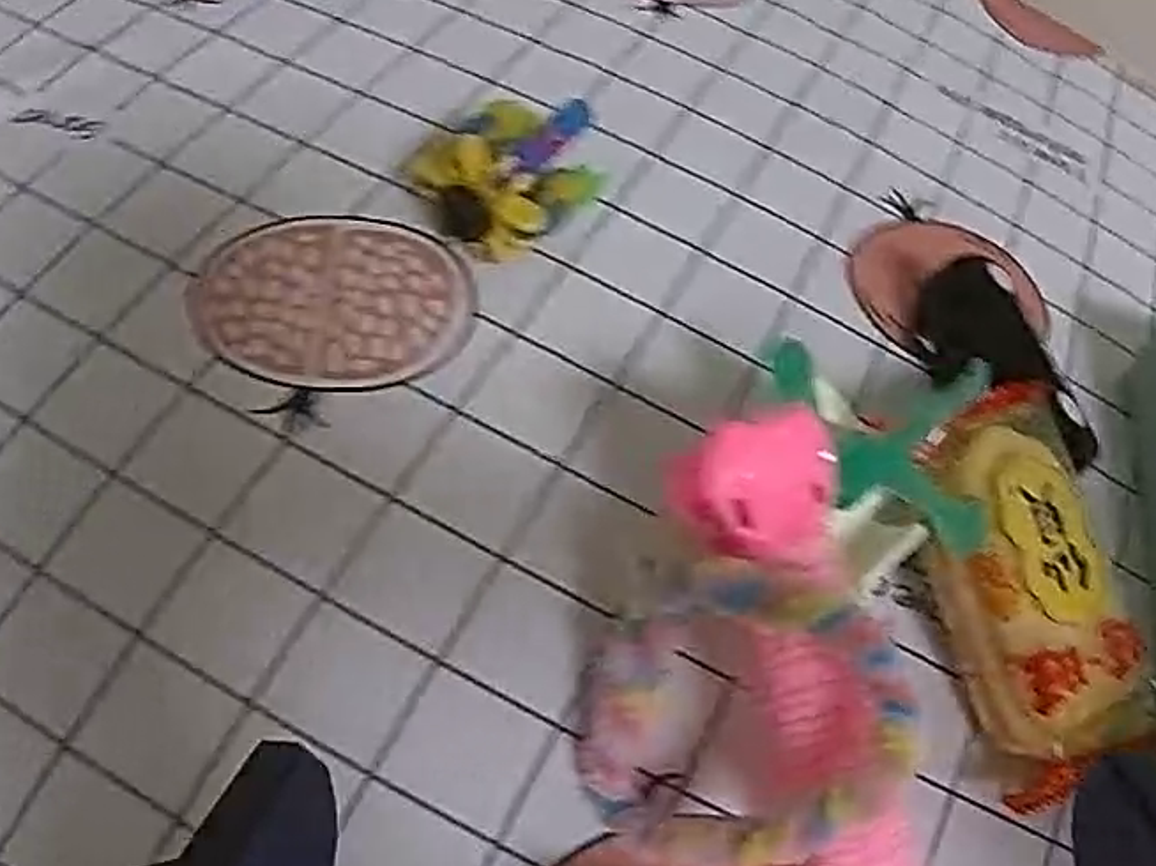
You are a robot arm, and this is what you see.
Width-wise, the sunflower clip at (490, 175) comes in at 4.9 centimeters.
